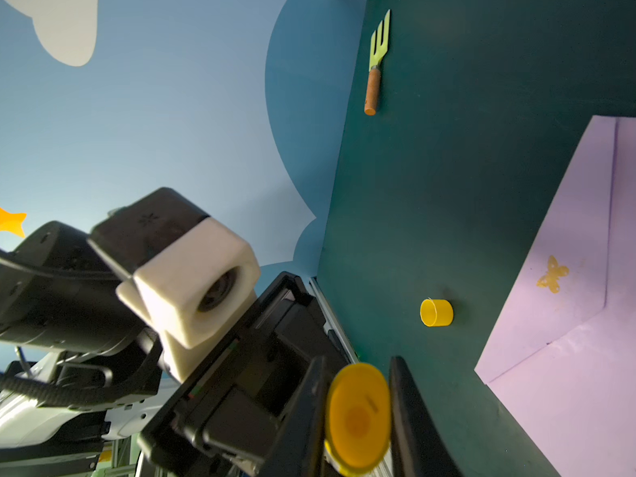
- what sideways move puts the gripper in line with the yellow cap near (x=358, y=422)? Tell me briefly.
- 2 mm to the left, more or less.
- what sideways move puts the gripper in line with the butterfly? Tell me briefly.
- 151 mm to the right, more or less.
- How far ahead, along the approach direction, is the butterfly from the gripper fingers? Tell me briefly.
- Approx. 106 mm.
